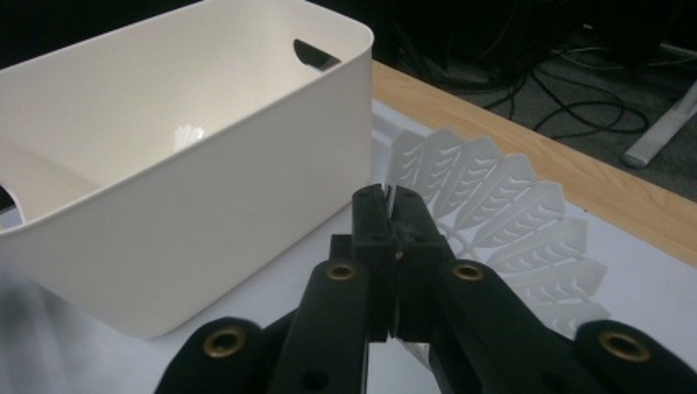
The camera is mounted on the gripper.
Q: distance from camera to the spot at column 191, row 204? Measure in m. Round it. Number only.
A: 0.20
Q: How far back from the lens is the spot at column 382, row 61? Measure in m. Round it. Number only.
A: 1.52
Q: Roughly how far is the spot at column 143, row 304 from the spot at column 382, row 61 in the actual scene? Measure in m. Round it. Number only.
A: 1.47
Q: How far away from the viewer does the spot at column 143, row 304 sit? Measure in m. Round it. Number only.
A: 0.23
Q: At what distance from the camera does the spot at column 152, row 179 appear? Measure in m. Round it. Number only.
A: 0.18
